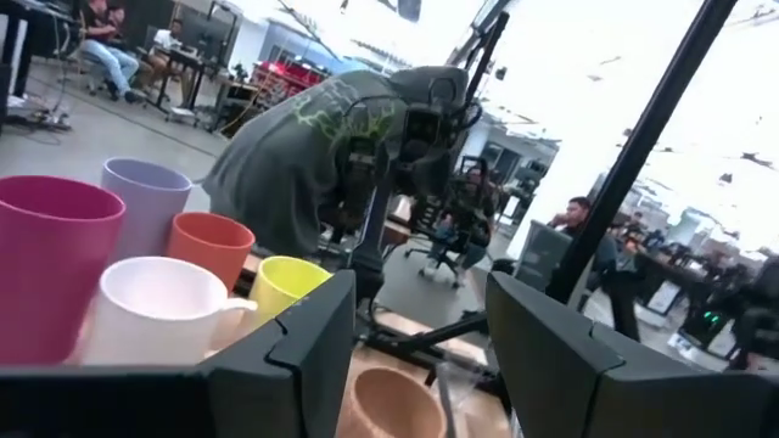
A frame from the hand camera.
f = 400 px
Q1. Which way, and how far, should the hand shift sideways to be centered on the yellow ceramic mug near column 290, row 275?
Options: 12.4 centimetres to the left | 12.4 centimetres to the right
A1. 12.4 centimetres to the left

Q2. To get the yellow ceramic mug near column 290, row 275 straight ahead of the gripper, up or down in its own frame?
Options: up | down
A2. down

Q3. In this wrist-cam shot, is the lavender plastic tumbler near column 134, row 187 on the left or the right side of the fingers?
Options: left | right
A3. left

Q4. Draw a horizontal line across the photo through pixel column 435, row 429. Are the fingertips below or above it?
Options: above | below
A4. above

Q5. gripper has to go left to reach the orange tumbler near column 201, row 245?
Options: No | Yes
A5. Yes

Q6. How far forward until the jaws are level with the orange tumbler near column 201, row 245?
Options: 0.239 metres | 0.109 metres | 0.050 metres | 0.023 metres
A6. 0.239 metres

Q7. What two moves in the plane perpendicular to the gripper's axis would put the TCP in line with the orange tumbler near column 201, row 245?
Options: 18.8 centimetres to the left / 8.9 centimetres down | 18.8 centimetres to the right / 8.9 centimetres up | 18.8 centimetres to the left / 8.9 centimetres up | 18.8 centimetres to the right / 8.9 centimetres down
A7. 18.8 centimetres to the left / 8.9 centimetres down

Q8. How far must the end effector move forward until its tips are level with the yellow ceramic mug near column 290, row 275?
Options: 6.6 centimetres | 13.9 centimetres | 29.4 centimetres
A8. 29.4 centimetres

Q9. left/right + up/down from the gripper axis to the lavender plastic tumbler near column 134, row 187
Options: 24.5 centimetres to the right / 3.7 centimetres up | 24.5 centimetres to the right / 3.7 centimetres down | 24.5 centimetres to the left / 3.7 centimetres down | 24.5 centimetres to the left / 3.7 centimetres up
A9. 24.5 centimetres to the left / 3.7 centimetres down

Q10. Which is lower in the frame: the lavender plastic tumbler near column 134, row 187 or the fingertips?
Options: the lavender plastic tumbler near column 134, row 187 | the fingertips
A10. the fingertips

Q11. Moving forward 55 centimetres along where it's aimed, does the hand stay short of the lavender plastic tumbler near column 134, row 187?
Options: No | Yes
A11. No

